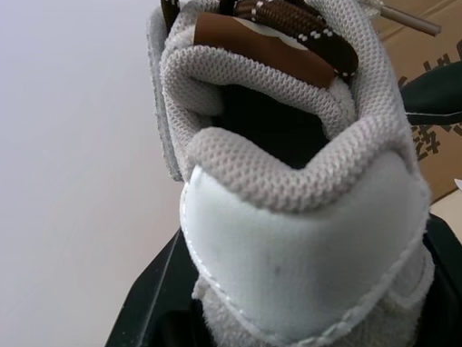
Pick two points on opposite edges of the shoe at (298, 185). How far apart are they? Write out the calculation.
True size ≈ 4.2 cm
Endpoints: (180, 209), (416, 162)
Size in pixels = sqrt((416 - 180)^2 + (209 - 162)^2) = 241 px
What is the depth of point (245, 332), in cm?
5.8
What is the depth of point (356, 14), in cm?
6.8
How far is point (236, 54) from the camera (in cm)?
6.2
